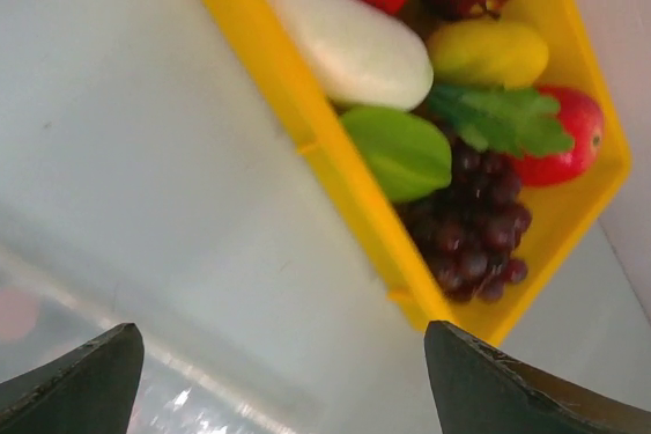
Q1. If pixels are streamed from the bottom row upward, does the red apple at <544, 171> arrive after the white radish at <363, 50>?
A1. no

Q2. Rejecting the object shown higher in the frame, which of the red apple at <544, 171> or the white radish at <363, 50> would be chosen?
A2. the red apple

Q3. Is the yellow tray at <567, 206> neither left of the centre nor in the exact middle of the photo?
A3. yes

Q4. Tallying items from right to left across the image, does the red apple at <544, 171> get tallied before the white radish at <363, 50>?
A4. yes

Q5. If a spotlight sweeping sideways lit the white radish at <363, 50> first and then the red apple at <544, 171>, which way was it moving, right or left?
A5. right

